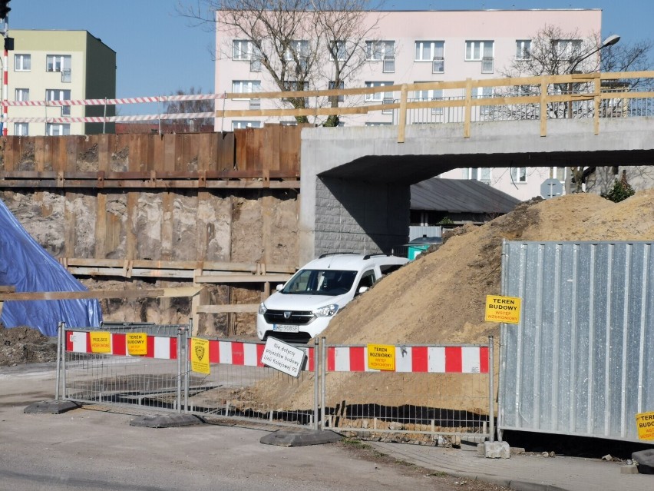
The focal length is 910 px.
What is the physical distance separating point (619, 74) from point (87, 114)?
48.2 m

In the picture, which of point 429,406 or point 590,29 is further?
point 590,29

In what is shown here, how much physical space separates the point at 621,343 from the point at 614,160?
12973 mm

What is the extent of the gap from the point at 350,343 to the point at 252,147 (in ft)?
32.9

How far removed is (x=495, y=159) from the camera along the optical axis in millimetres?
21109

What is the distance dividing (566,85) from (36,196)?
2448 centimetres

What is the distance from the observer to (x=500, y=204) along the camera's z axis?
53125 mm

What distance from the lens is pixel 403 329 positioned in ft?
40.9

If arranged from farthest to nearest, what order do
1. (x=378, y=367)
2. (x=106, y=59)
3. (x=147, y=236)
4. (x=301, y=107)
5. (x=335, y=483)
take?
(x=106, y=59) > (x=301, y=107) > (x=147, y=236) > (x=378, y=367) > (x=335, y=483)

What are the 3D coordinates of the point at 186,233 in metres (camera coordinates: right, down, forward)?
(-3.57, -0.29, 23.20)

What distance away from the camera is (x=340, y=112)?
21.9 metres

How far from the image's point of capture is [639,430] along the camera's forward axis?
849 centimetres

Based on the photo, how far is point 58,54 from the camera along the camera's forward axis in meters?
68.9

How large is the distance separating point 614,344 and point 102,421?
6155 mm

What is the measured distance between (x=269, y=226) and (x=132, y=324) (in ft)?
13.6

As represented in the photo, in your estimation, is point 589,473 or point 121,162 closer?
point 589,473

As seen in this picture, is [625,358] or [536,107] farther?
[536,107]

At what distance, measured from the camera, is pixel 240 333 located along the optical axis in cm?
2225

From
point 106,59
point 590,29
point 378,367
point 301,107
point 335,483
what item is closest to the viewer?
point 335,483

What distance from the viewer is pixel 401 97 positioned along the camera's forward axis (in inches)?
805

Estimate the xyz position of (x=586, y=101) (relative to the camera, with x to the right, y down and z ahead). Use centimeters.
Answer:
(607, -335, 2136)

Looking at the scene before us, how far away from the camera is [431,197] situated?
50156mm

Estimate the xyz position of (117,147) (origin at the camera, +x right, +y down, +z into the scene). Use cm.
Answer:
(-550, -256, 2405)
